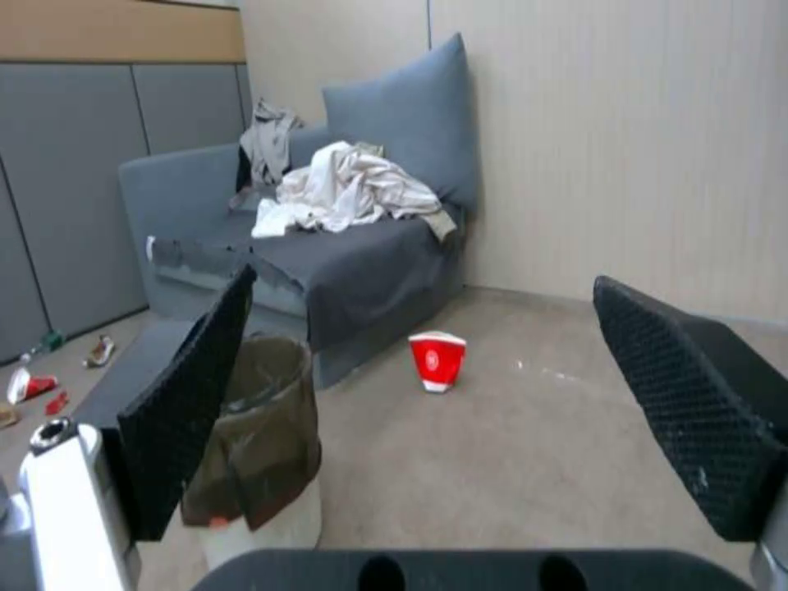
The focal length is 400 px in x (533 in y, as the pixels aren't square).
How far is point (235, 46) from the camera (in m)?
2.169
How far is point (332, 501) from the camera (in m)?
0.762
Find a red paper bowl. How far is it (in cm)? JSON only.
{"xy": [439, 351], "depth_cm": 100.7}
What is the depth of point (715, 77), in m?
1.005
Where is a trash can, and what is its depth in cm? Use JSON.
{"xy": [253, 491], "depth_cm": 55.5}
